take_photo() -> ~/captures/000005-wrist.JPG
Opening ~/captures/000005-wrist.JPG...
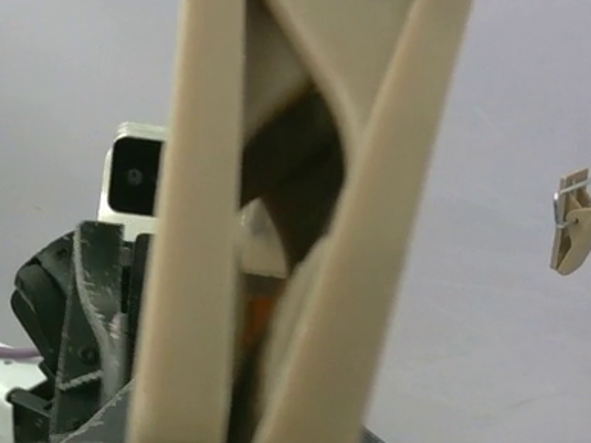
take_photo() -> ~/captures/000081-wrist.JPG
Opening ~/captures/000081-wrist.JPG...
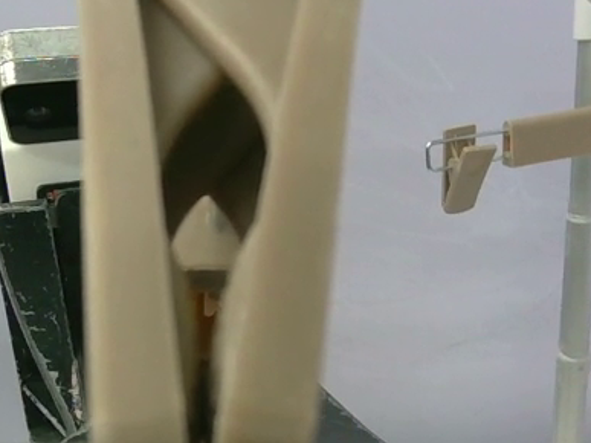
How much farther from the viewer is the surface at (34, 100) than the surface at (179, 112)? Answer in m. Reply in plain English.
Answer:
Just about 0.177 metres.
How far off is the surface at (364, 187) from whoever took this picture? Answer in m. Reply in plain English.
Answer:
That's 0.739 metres.
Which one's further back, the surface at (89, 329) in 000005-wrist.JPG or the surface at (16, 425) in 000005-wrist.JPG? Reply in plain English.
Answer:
the surface at (16, 425) in 000005-wrist.JPG
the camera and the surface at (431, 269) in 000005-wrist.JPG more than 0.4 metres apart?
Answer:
yes
